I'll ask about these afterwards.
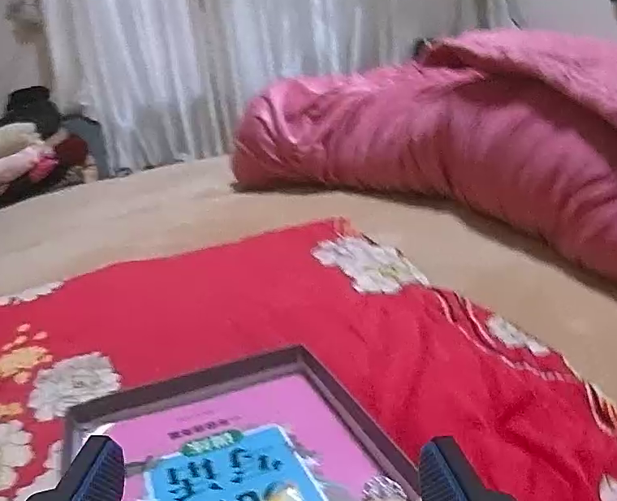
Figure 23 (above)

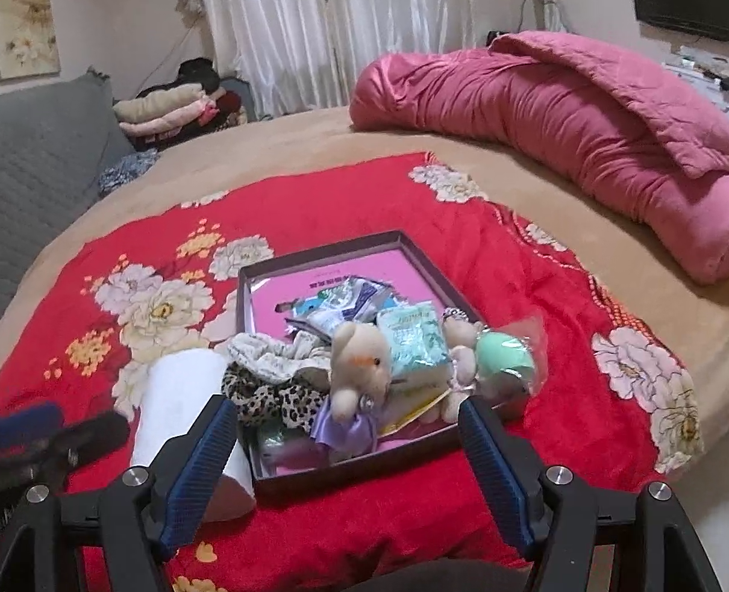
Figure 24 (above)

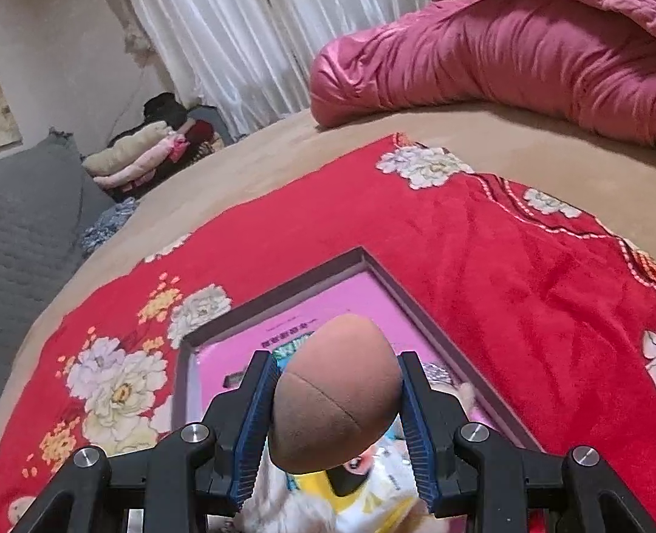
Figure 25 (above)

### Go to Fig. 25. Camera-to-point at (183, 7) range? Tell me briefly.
Maybe 2.134 m.

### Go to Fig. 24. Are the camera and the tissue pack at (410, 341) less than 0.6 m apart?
Yep.

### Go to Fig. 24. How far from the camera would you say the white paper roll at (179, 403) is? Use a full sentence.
The camera is 0.243 m from the white paper roll at (179, 403).

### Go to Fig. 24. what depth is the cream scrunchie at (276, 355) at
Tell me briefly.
It's about 0.288 m away.

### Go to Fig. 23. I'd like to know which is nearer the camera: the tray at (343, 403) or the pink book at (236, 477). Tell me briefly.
The pink book sits closer.

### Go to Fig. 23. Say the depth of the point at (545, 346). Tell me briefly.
That's 0.438 m.

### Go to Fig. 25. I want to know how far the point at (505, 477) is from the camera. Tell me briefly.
The point at (505, 477) sits about 0.060 m away.

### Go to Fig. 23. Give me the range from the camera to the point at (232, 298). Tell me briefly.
0.643 m or so.

